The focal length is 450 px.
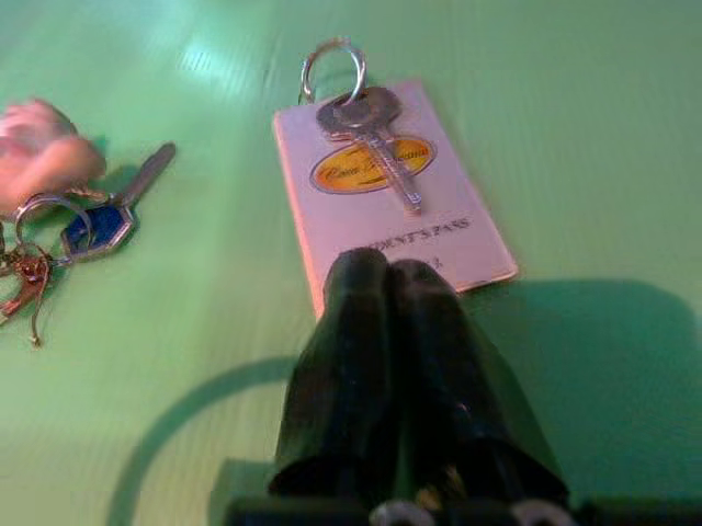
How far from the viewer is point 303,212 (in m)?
0.127

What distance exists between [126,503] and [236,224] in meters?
0.073

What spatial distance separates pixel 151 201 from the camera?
0.454ft

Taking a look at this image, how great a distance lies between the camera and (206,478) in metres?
0.092

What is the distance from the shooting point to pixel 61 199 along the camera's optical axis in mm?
128

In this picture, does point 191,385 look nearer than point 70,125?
Yes

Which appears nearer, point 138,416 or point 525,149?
point 138,416

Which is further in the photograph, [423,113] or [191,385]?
[423,113]

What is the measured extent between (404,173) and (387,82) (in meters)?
0.041

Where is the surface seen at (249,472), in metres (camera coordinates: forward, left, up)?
(0.091, 0.021, -0.046)

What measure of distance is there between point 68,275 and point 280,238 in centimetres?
6.4

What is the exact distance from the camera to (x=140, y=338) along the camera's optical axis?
11.4cm

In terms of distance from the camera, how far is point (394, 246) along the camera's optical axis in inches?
4.62

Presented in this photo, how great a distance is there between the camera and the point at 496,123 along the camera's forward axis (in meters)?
0.132

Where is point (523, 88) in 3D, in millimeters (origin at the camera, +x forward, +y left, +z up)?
(137, -55, 52)

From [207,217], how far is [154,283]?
0.080 feet

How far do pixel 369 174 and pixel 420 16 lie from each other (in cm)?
7.6

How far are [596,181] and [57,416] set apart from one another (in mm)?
149

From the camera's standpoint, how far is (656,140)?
0.120 m

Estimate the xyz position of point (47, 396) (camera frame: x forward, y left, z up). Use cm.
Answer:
(10.9, 7.5, -3.6)

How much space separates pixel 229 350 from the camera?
0.355ft
